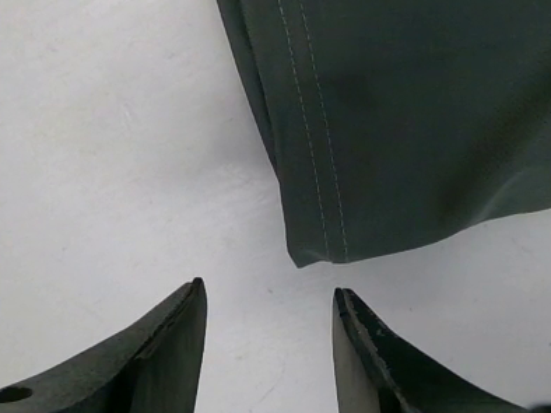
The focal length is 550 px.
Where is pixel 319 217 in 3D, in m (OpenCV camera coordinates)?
(0.016, 0.004, 0.199)

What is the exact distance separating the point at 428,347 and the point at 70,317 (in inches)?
5.99

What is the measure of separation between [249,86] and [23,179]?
0.303 ft

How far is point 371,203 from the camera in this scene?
196mm

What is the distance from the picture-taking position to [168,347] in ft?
0.34

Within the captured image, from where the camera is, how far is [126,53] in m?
0.18

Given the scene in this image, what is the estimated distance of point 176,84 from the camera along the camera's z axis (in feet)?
0.62

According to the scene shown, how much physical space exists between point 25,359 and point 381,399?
213 millimetres

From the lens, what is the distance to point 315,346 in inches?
9.09

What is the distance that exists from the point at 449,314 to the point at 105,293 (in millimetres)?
141

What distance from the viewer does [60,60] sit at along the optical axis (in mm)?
187

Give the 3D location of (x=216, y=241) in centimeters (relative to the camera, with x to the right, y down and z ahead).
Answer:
(-2.3, 1.4, 21.2)

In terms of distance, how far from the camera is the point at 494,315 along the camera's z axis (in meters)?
0.22

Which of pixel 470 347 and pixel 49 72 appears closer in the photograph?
pixel 49 72

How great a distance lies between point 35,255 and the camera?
0.718ft

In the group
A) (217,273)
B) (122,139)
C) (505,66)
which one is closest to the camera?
(505,66)

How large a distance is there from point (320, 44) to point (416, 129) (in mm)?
43

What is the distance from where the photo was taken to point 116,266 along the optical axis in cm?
21.9

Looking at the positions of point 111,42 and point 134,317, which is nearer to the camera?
point 111,42

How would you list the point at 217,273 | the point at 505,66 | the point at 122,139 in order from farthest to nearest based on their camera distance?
the point at 217,273, the point at 122,139, the point at 505,66

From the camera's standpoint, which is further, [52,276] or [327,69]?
[52,276]

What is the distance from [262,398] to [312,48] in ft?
0.50

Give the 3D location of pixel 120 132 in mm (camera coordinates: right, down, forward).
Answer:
(-54, -26, 196)
